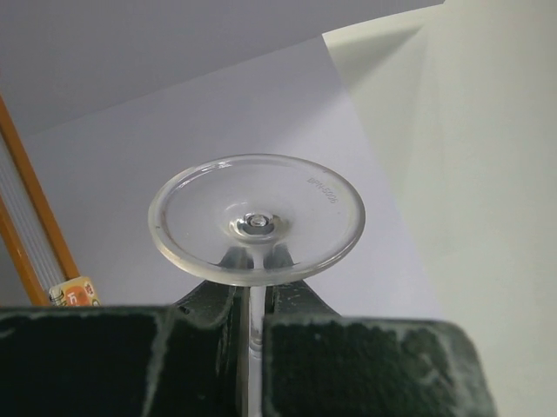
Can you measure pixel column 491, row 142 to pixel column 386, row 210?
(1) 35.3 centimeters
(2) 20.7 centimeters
(1)
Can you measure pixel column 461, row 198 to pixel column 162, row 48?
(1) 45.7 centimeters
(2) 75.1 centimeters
(2)
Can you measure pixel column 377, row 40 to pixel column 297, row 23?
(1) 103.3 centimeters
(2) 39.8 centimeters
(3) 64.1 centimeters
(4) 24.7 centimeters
(4)
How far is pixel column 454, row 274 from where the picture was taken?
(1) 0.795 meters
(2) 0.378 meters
(1)
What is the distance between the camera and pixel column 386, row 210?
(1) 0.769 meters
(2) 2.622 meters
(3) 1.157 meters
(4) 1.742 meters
(1)
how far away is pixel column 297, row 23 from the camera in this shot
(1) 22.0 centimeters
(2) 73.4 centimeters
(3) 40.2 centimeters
(2)
